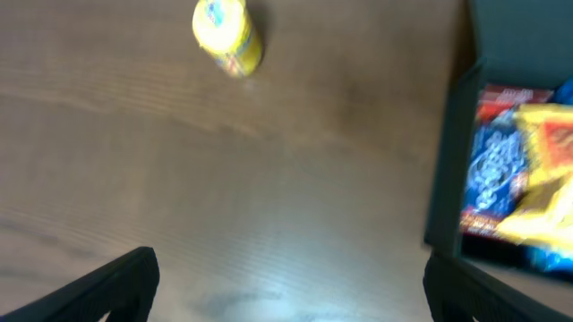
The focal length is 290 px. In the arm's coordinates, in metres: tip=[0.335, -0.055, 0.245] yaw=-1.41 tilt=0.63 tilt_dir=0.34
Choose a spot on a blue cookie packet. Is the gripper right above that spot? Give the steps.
Blue cookie packet: at (496, 182)
Spot straight below the gripper: (315, 224)
Error right in the image: about 0.160 m
Error up in the image: about 0.042 m
Image right, in the arm's axes = (cos(yaw), sin(yaw)) = (cos(-1.41), sin(-1.41)) = (0.160, -0.987)
Image up, in the arm's axes = (-sin(yaw), cos(yaw)) = (0.987, 0.160)
Move = error right * image right + error up * image up = 0.160 * (0.160, -0.987) + 0.042 * (0.987, 0.160) = (0.067, -0.151) m
Target = tip + move = (0.335, -0.055) + (0.067, -0.151) = (0.402, -0.206) m
Distance to move = sqrt(0.067^2 + (-0.151)^2) = 0.165 m
Lined up (within 0.02 m)? 0.165 >= 0.02, so no
